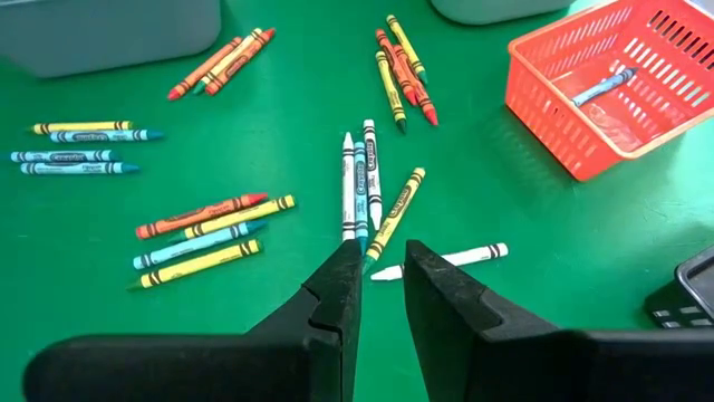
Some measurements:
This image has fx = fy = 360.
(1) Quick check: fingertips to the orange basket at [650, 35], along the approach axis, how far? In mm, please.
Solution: ~233 mm
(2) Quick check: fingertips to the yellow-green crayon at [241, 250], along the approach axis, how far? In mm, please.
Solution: ~120 mm
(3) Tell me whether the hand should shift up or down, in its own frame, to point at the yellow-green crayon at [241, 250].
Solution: down
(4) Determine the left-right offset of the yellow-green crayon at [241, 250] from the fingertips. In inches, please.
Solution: 3.4 in to the left
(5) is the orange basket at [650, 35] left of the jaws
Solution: no
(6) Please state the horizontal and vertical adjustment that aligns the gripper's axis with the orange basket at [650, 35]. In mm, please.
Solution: 236 mm to the right, then 78 mm up
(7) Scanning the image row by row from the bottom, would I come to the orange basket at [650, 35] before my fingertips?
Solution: no
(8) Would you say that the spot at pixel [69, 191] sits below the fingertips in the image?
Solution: no
